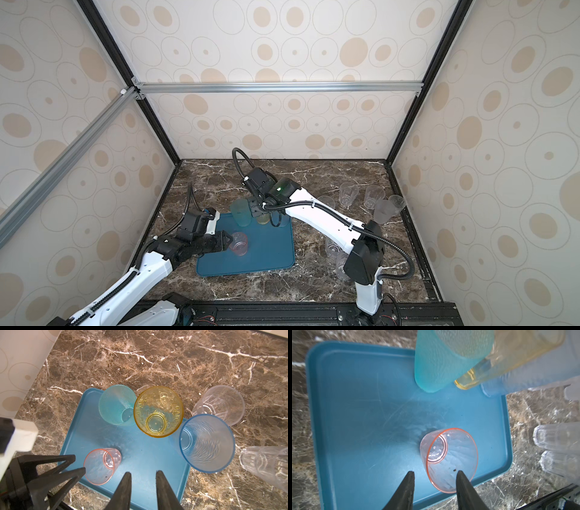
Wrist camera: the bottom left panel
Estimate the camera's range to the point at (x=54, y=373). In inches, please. 14.8 in.
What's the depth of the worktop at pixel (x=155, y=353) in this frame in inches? 13.4 in.
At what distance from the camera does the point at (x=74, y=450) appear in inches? 12.7 in.
